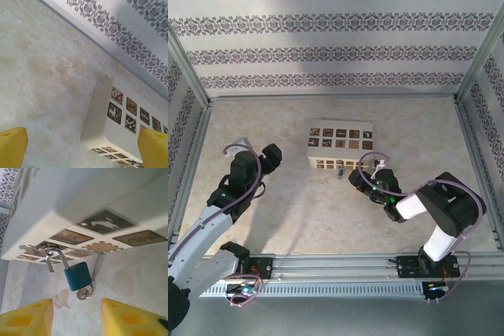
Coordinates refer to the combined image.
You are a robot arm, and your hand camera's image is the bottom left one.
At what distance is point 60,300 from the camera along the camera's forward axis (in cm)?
19.9

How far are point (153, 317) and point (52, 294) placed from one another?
0.595 ft

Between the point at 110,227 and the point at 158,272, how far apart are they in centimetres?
5.2

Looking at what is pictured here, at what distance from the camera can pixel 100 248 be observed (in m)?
0.130

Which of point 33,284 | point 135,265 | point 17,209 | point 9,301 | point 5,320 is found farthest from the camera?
point 9,301

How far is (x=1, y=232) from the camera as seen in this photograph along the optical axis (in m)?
0.703

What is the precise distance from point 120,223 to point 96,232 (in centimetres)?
1.9

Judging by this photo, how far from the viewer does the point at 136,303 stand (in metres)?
0.109

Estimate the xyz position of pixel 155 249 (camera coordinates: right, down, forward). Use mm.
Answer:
(54, -2, 106)

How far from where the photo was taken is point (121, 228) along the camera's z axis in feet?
0.272

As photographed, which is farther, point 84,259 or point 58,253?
point 84,259

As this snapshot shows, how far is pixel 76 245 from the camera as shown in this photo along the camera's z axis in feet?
0.405

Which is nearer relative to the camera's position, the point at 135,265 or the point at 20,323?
the point at 20,323

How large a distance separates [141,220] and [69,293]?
0.466 feet

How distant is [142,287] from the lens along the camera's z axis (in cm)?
10.8

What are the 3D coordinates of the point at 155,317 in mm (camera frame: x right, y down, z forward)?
(34, 31, 67)

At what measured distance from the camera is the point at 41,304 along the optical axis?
7.9 centimetres
